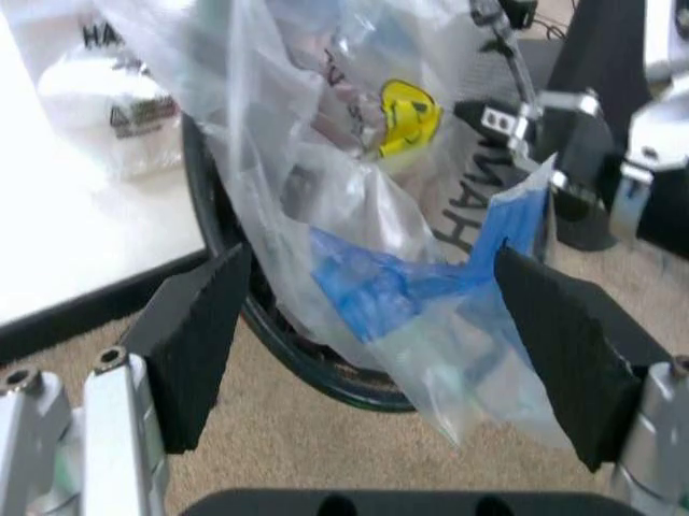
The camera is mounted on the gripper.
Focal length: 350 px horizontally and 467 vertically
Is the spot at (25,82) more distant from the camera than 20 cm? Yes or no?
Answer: Yes.
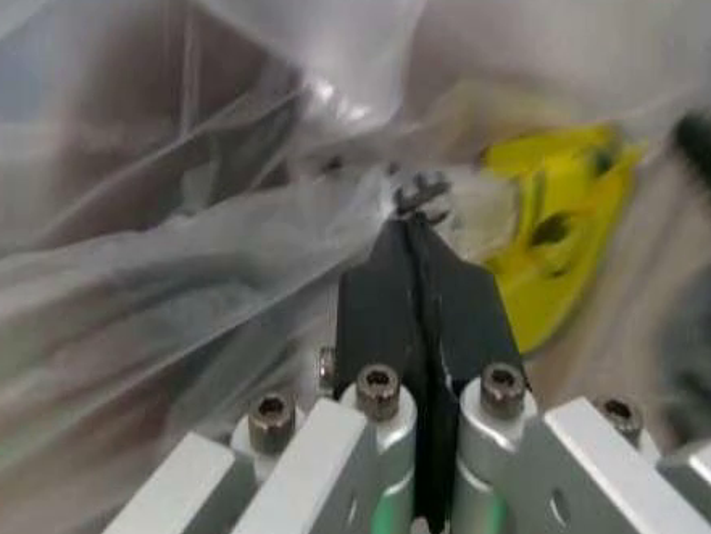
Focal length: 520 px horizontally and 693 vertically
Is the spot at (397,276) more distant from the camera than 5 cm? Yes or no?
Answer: Yes.
